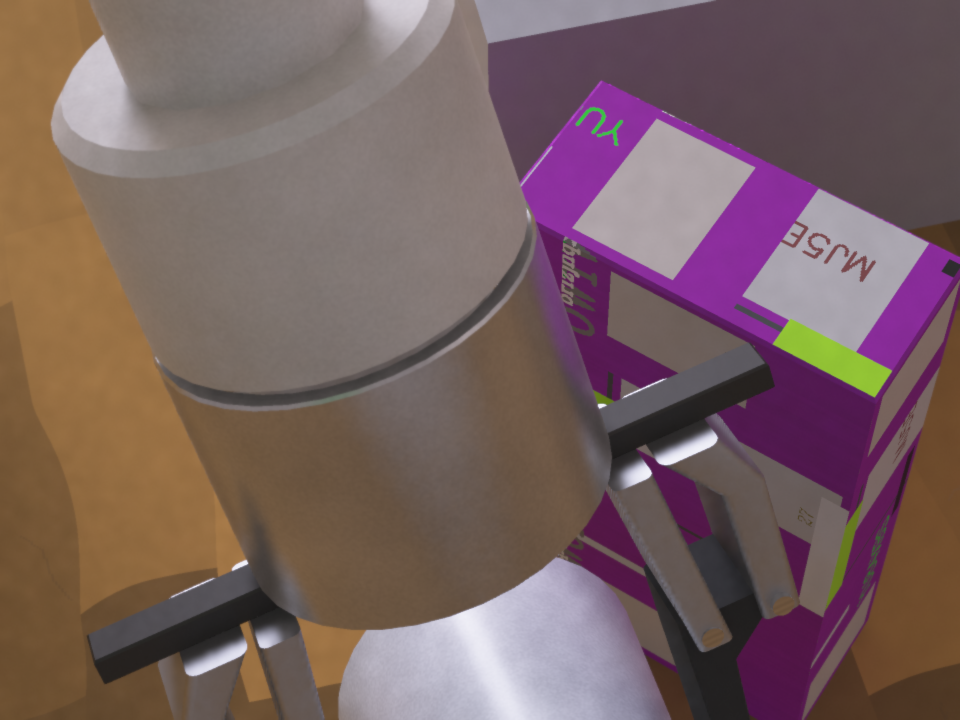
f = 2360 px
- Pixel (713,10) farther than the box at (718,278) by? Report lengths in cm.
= 10.5
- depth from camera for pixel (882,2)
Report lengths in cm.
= 60.0
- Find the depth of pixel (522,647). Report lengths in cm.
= 49.0
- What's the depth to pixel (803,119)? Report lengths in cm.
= 63.5
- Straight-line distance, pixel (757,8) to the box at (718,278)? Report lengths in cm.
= 13.1
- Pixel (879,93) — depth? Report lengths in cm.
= 63.3
